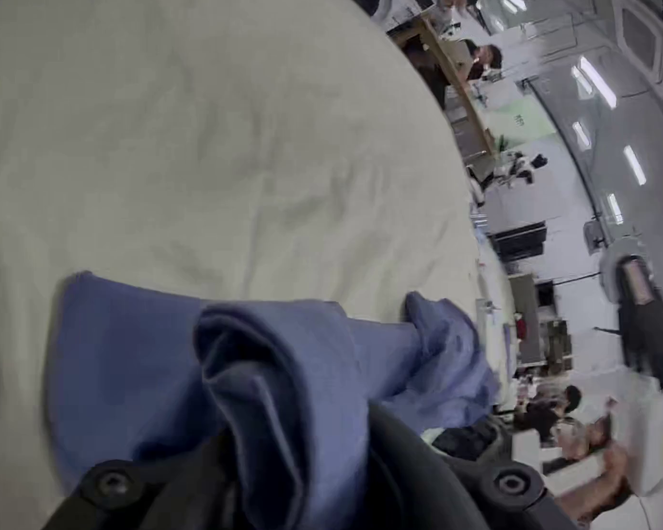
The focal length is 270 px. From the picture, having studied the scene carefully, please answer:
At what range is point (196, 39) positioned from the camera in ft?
0.439

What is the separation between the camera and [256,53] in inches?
7.11

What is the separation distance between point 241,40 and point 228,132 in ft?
0.361

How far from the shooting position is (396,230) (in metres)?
0.305

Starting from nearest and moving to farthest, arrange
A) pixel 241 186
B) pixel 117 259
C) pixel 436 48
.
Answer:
pixel 117 259 < pixel 241 186 < pixel 436 48

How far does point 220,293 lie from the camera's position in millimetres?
129

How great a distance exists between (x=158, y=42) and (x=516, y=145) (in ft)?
16.798

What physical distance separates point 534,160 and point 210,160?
15.121 ft

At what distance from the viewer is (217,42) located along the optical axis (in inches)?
5.86

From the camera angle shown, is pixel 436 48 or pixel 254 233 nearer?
pixel 254 233

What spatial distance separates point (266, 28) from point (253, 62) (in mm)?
75

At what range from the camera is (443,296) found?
1.325ft

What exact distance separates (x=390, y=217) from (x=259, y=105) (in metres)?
0.183

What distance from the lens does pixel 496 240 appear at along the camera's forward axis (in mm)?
4778

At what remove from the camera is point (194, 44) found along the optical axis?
5.20 inches

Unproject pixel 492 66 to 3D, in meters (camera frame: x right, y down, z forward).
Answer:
(1.463, -1.709, 1.711)

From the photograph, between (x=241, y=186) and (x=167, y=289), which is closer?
(x=167, y=289)

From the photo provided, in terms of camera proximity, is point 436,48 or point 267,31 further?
point 436,48

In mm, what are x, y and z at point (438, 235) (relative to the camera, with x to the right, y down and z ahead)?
(183, -49, 444)

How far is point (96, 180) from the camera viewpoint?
85 mm

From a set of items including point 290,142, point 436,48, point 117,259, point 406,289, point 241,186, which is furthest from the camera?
point 436,48

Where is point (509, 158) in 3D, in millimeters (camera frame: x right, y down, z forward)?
(2722, -1561, 3375)

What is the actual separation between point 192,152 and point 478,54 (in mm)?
2617
